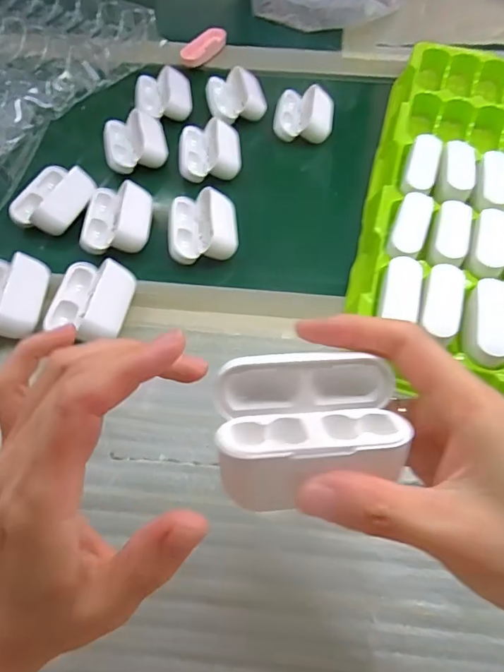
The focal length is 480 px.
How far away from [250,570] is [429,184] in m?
0.318

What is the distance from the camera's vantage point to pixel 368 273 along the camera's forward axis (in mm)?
353

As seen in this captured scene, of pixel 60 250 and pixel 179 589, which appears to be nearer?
pixel 179 589

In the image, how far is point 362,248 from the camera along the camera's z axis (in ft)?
1.276

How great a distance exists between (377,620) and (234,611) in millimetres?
75

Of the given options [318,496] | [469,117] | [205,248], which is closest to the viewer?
[318,496]

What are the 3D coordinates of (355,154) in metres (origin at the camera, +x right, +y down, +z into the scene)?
(0.099, -0.174, 0.458)

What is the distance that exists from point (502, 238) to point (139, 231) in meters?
0.280

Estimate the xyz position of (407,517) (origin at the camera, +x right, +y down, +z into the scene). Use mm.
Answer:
(48, 55, 147)

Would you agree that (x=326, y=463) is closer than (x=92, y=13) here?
Yes

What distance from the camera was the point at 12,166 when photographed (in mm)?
442

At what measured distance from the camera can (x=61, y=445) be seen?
14.8 centimetres

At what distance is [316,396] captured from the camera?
6.97 inches

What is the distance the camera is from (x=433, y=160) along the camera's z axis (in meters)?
0.400

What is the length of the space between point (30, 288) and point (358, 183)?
29.4 centimetres

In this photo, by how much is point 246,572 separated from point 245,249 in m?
0.252

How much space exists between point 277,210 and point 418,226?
0.422 feet

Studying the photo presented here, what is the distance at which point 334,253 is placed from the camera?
411 millimetres

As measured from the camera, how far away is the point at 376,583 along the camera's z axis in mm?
257

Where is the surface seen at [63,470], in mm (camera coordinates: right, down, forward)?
(-58, 42, 148)

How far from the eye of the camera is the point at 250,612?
0.257 meters

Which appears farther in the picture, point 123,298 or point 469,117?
point 469,117

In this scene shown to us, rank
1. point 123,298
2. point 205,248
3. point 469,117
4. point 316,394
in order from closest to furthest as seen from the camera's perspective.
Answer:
point 316,394
point 123,298
point 205,248
point 469,117
